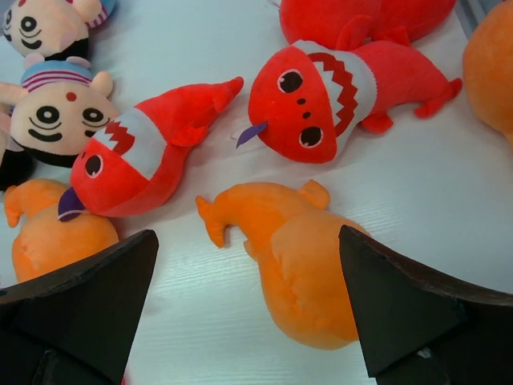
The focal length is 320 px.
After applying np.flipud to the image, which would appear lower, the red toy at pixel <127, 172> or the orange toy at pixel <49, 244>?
The red toy.
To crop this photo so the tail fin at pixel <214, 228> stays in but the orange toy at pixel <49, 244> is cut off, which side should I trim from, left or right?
Left.
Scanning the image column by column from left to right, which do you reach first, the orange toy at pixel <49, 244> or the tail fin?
The orange toy.
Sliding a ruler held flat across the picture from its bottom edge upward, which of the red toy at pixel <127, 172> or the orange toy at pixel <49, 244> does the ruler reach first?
The orange toy.
